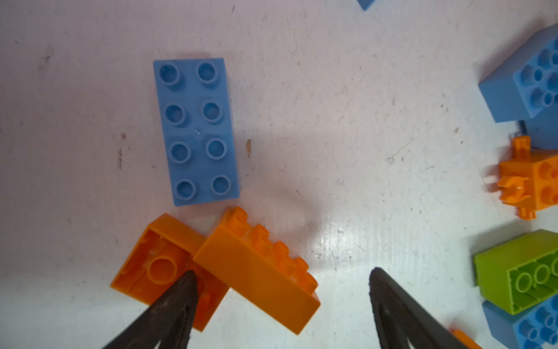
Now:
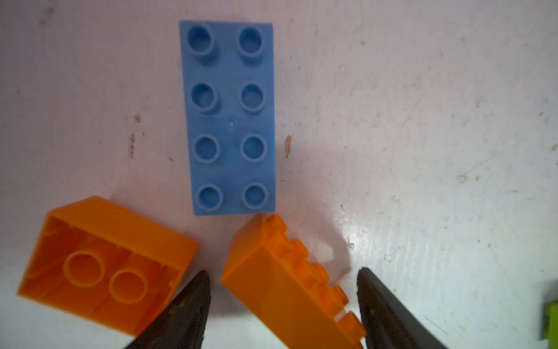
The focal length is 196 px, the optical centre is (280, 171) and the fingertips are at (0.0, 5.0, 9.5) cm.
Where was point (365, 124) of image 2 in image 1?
[308, 125]
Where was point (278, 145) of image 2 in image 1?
[239, 147]
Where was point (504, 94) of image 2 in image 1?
[412, 93]
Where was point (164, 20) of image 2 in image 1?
[141, 59]
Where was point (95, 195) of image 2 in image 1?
[90, 203]
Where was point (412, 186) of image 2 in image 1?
[352, 170]
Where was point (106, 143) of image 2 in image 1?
[98, 158]
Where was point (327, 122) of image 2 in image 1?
[279, 126]
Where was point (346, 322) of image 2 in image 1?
[302, 280]
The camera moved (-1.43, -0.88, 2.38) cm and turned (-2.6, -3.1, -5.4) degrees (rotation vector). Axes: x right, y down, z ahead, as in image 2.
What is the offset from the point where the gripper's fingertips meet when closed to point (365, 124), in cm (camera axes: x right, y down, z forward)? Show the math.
Match in image 1: (308, 125)
Lens distortion: small
Corrected for the turn = (308, 125) rotated by (2.6, 3.1, 5.4) degrees = (324, 118)
Parallax in x = 324 - 365 = -41 px
Pixels from centre = 324 - 280 = 44 px
Depth = (focal length · move right - pixels from centre · move ahead) / parallax = (196 · (-1.43) - 44 · 2.38) / (-41) = (-280.28 - 104.72) / (-41) = -385 / (-41) = 9.4 cm
Right of the camera ≈ 4.1 cm
Down from the camera ≈ -2.1 cm
Offset = (right, down, depth) - fingertips = (4.1, -2.1, 9.4) - (0.0, 5.0, 9.5) = (4.1, -7.1, -0.1) cm
Would closing now pinch that exact spot? no
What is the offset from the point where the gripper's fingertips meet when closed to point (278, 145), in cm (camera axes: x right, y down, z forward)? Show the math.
Match in image 1: (239, 147)
Lens distortion: small
Corrected for the turn = (239, 147) rotated by (2.6, 3.1, 5.4) degrees = (253, 135)
Parallax in x = 253 - 278 = -25 px
Pixels from centre = 253 - 280 = -27 px
Depth = (focal length · move right - pixels from centre · move ahead) / parallax = (196 · (-1.43) - (-27) · 2.38) / (-25) = (-280.28 - (-64.26)) / (-25) = -216.02 / (-25) = 8.6 cm
Right of the camera = (x - centre x) · depth / focal length = (278 - 280) · 8.6 / 196 = -0.1 cm
Down from the camera = (y - centre y) · depth / focal length = (145 - 171) · 8.6 / 196 = -1.1 cm
Offset = (right, down, depth) - fingertips = (-0.1, -1.1, 8.6) - (0.0, 5.0, 9.5) = (-0.1, -6.1, -0.9) cm
Would closing now pinch that exact spot? no
